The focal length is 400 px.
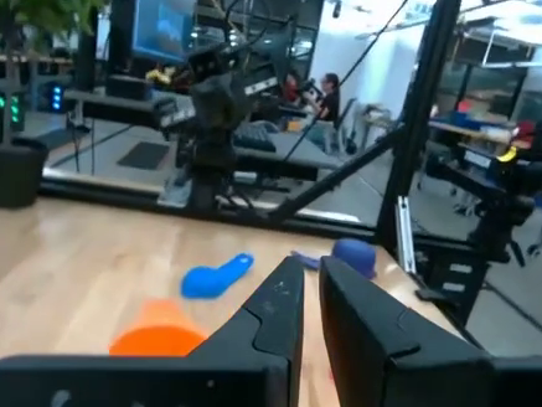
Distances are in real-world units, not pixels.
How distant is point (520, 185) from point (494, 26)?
494.1 cm

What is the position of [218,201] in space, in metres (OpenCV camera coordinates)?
(-0.100, -0.003, 0.774)

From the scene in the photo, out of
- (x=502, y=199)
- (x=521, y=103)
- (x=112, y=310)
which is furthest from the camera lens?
(x=521, y=103)

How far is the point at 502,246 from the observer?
2.739 ft

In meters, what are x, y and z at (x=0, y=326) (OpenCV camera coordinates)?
(-0.256, 0.117, 0.374)

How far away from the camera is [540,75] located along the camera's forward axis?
15.247 feet

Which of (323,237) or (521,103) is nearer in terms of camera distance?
(323,237)

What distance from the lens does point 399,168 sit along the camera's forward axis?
75.3 centimetres

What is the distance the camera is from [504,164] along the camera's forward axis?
0.849m

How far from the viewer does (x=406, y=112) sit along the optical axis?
2.404ft

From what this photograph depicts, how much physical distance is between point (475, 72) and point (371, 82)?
4.229 feet

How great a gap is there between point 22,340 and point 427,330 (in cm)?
40.5

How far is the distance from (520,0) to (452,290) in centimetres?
511.2

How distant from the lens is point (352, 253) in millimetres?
615

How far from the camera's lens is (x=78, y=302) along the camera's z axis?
43.5 cm

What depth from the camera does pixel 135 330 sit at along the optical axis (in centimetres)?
32.1

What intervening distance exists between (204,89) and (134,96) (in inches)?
27.64

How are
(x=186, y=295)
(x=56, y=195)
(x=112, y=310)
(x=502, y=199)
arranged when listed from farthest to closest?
1. (x=502, y=199)
2. (x=56, y=195)
3. (x=186, y=295)
4. (x=112, y=310)

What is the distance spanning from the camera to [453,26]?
26.81 inches

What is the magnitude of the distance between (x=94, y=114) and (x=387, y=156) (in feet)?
2.595

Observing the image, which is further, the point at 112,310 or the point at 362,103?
the point at 362,103

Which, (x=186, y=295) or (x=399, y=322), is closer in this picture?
(x=399, y=322)

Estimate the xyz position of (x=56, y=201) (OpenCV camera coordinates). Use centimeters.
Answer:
(-37.5, -0.3, 69.8)
